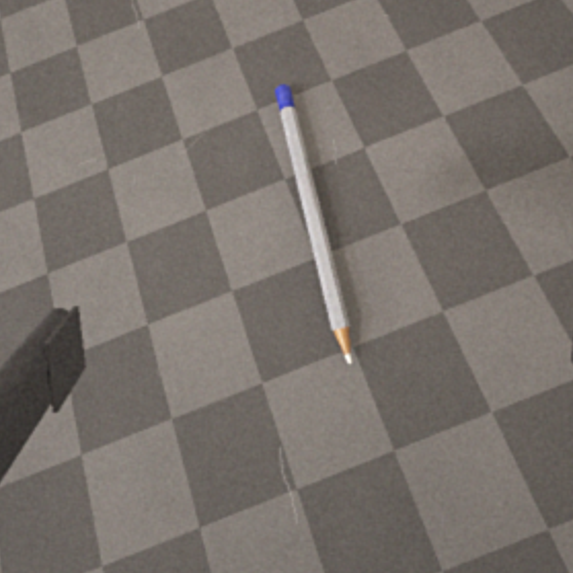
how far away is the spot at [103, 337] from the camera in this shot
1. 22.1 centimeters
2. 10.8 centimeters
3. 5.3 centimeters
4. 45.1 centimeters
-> 1
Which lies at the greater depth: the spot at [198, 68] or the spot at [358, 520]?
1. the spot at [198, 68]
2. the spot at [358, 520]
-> 1
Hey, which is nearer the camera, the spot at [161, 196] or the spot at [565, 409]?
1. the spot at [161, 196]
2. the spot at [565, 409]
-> 2
